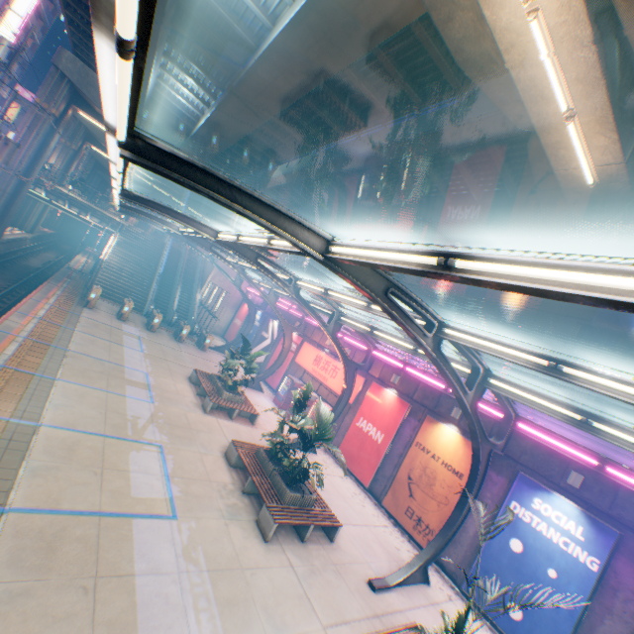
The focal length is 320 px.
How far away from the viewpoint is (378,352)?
53.3 ft

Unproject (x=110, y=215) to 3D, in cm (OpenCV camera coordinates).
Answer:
(-2020, -993, 3100)

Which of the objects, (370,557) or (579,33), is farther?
(370,557)

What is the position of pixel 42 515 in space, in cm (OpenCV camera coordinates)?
(-525, 379, 605)

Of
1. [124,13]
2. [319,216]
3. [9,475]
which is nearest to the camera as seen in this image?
[124,13]

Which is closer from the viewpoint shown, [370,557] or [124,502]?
[124,502]

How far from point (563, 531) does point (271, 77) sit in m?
18.9

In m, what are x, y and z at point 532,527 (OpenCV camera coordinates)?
(6.71, 6.56, 9.88)

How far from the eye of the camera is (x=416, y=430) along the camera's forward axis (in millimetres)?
14094

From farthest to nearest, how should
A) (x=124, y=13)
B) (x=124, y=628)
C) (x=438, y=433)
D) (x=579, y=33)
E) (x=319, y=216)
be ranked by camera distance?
(x=319, y=216), (x=438, y=433), (x=579, y=33), (x=124, y=628), (x=124, y=13)

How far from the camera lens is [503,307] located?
34.7 metres

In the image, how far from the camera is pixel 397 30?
8.68 meters

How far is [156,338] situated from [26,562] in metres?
17.5

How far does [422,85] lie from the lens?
39.8 feet

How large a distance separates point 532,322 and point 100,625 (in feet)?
122

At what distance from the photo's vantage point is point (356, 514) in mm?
12227

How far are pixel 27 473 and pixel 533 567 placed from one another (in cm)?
1361

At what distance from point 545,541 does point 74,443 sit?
13.7 metres

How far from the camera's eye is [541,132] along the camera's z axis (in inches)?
304

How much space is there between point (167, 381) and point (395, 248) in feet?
47.6

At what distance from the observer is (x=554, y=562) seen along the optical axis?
30.3ft

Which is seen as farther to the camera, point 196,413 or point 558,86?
point 196,413

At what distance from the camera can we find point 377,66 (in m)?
12.2
